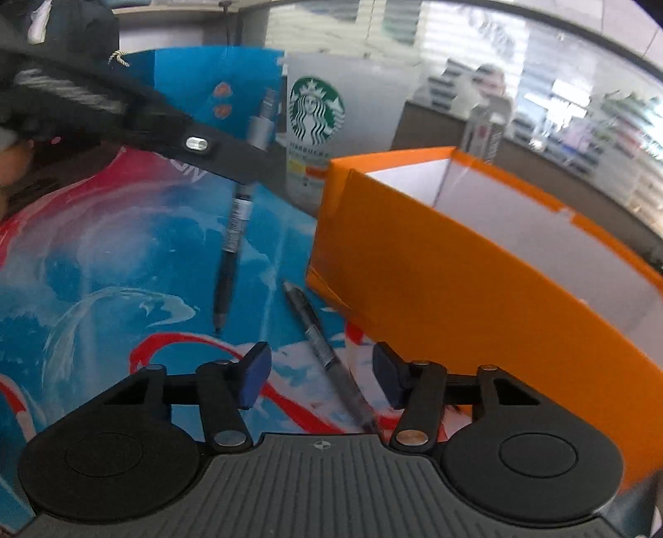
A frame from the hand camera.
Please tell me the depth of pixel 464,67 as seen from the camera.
Around 360 millimetres
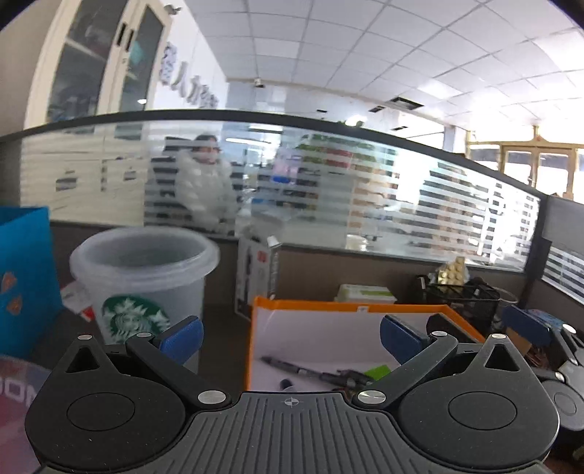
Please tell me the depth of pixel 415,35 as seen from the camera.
Around 1886 millimetres
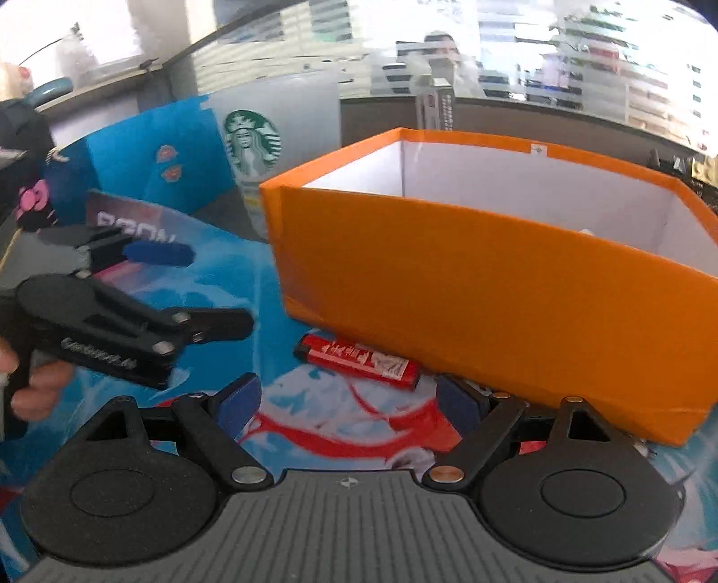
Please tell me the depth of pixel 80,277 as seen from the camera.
Around 137 millimetres
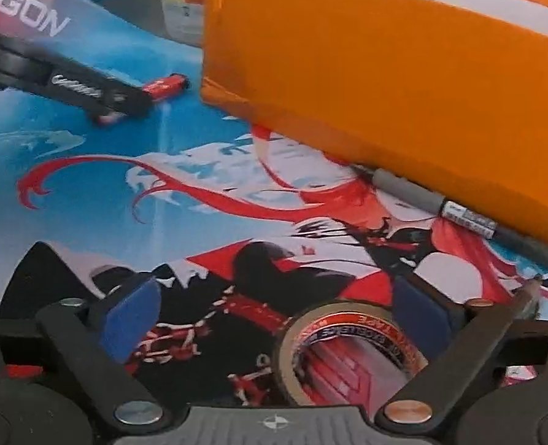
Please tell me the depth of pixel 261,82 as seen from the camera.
Around 267 millimetres
